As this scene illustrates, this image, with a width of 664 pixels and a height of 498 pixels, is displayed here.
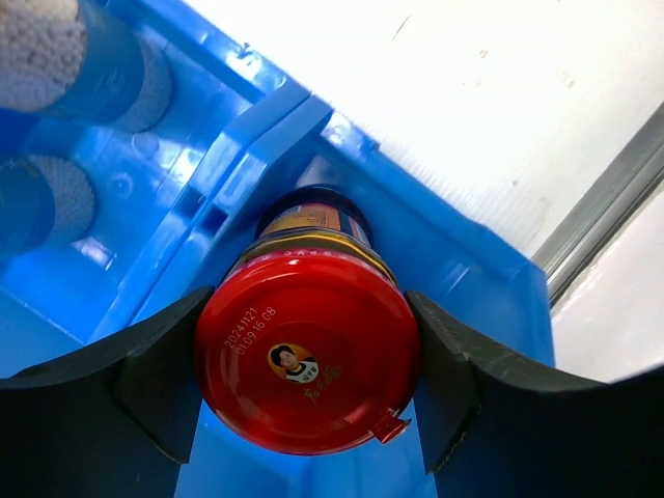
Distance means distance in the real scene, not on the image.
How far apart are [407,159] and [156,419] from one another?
0.226 meters

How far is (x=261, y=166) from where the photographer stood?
0.149 m

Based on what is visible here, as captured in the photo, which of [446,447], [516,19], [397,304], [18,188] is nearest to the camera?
[446,447]

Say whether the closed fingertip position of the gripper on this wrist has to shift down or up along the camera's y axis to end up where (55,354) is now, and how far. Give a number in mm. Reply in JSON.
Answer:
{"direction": "down", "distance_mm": 48}

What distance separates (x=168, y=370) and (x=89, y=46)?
153 millimetres

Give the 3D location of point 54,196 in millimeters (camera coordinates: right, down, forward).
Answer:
(-150, -31, 224)

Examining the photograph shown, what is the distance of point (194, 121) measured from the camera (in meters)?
0.252

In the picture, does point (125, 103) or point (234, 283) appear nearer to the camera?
point (234, 283)

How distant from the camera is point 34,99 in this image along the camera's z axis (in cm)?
15.5

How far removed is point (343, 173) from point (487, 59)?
110 millimetres

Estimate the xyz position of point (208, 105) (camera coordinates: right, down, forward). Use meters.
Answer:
(-0.072, -0.091, 0.250)

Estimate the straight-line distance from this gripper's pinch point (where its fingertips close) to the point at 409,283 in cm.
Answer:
13.3

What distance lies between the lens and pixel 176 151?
0.256 m

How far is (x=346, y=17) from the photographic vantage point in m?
0.242

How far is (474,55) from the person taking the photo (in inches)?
9.60

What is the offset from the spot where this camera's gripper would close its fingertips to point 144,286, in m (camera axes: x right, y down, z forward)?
(-0.065, -0.004, 0.009)

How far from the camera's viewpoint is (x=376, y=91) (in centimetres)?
24.9

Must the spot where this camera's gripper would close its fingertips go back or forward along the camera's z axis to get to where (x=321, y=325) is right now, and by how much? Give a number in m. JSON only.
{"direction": "back", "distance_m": 0.045}

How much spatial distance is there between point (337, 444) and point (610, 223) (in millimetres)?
245

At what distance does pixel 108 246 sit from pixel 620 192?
1.098ft

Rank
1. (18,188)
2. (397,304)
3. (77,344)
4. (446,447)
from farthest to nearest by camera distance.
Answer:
(77,344)
(18,188)
(397,304)
(446,447)

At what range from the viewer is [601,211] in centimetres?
25.9

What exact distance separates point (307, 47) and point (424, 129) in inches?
3.43

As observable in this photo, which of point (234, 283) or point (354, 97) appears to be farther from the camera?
point (354, 97)

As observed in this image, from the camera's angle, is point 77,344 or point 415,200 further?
point 77,344

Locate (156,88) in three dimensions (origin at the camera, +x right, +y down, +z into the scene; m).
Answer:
(-0.094, -0.092, 0.227)

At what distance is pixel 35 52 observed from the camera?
13.9 centimetres
